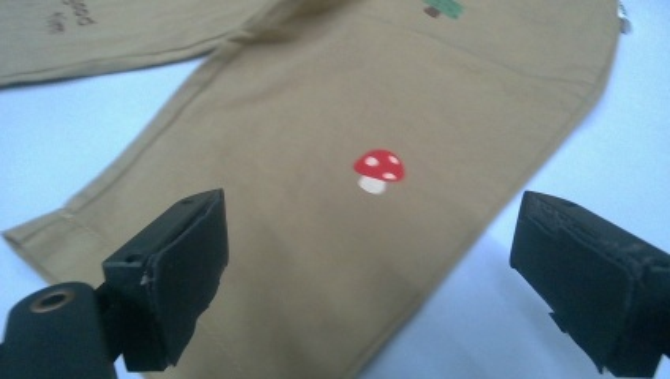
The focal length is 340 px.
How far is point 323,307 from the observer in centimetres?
12.7

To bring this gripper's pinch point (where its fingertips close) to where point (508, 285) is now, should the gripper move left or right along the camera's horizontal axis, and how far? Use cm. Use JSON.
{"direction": "right", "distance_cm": 5.8}

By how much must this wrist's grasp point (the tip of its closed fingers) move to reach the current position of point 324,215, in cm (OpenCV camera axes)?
(-1.3, 0.5, 3.7)

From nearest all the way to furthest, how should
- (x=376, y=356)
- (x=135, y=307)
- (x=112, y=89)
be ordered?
(x=135, y=307) < (x=376, y=356) < (x=112, y=89)

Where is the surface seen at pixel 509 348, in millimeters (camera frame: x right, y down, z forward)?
(61, 56, 119)

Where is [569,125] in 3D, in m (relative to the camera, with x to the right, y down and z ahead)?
(0.126, -0.034, 0.182)

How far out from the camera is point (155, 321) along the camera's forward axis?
0.061 m

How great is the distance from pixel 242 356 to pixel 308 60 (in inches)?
6.63

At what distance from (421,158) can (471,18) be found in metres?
0.133

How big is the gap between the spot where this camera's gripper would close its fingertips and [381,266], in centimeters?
3.5

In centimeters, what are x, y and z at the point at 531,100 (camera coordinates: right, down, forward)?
(11.1, -5.0, 19.2)

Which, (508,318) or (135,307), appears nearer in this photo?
(135,307)

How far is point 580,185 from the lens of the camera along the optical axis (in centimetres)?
15.9

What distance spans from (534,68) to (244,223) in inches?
7.61

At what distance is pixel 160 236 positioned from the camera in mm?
67

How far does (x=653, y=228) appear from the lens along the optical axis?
0.146m

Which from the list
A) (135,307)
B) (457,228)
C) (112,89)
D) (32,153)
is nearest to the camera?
(135,307)

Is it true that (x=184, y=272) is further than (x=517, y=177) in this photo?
No

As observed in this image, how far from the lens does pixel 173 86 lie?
200 millimetres

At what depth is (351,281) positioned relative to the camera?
0.132m

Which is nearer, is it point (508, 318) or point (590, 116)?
point (508, 318)

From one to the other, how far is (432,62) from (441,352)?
164 mm

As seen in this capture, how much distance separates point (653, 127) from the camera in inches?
7.16

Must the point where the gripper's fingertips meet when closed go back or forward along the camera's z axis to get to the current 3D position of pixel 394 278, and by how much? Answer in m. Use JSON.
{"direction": "forward", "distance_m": 0.021}

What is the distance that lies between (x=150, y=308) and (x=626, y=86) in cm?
26.3

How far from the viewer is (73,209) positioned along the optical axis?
0.151m

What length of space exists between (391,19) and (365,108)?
0.086 metres
